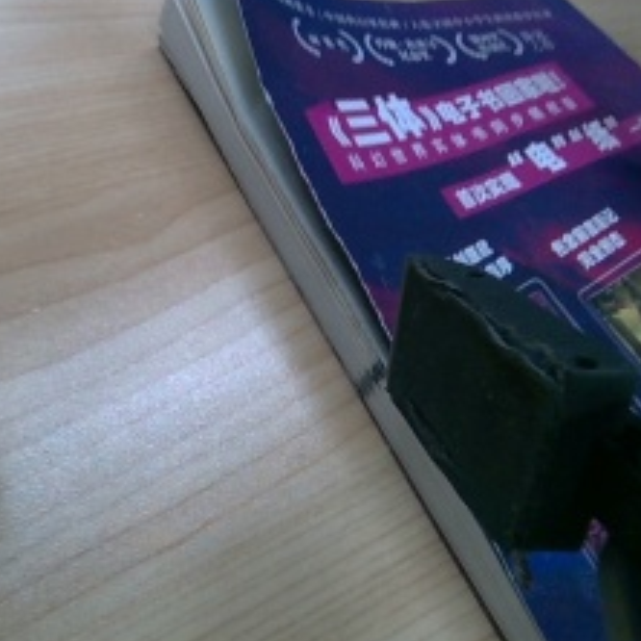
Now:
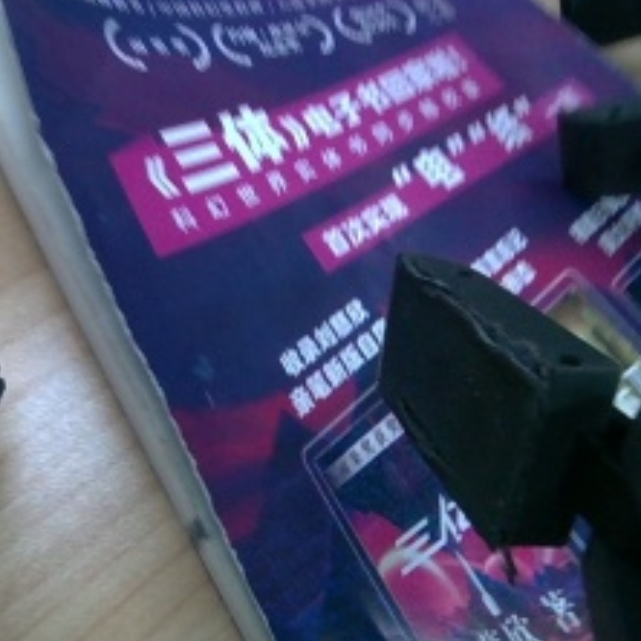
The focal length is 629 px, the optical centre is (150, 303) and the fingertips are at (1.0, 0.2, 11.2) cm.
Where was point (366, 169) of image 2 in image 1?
[486, 150]
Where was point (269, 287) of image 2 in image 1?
[418, 220]
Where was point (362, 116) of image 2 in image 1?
[481, 113]
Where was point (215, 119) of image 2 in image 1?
[371, 99]
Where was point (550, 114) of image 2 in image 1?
[633, 130]
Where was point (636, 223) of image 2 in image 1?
out of view
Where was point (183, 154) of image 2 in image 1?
[351, 119]
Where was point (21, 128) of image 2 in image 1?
[242, 78]
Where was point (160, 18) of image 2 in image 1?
[327, 23]
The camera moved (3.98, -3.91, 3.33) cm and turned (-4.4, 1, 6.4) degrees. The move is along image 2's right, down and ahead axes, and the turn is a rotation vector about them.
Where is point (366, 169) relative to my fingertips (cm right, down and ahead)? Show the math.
Match in image 1: (486, 150)
Lens distortion: small
Corrected for the turn = (486, 150) rotated by (4.4, -1, -6.4) degrees = (458, 63)
Shift in y = 63 - 169 = -106 px
Pixels from centre = 63 - 303 = -240 px
Depth = (focal length * move down - pixels from centre * move ahead) / shift = (629 * (-3.91) - (-240) * 3.33) / (-106) = (-2459.39 - (-799.2)) / (-106) = -1660.19 / (-106) = 15.7 cm
Right of the camera = (x - centre x) * depth / focal length = (366 - 150) * 15.7 / 629 = 5.4 cm
Down from the camera = (y - centre y) * depth / focal length = (169 - 303) * 15.7 / 629 = -3.3 cm
Offset = (right, down, depth) - fingertips = (5.4, -3.3, 15.7) - (1.0, 0.2, 11.2) = (4.4, -3.5, 4.5) cm
Between the fingers? no
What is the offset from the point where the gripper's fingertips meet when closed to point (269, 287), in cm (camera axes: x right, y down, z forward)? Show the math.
Match in image 1: (418, 220)
Lens distortion: small
Corrected for the turn = (418, 220) rotated by (4.4, -1, -6.4) degrees = (395, 142)
Shift in y = 142 - 287 = -145 px
Pixels from centre = 142 - 303 = -161 px
Depth = (focal length * move down - pixels from centre * move ahead) / shift = (629 * (-3.91) - (-161) * 3.33) / (-145) = (-2459.39 - (-536.13)) / (-145) = -1923.26 / (-145) = 13.3 cm
Right of the camera = (x - centre x) * depth / focal length = (269 - 150) * 13.3 / 629 = 2.5 cm
Down from the camera = (y - centre y) * depth / focal length = (287 - 303) * 13.3 / 629 = -0.3 cm
Offset = (right, down, depth) - fingertips = (2.5, -0.3, 13.3) - (1.0, 0.2, 11.2) = (1.5, -0.5, 2.1) cm
Between the fingers? no
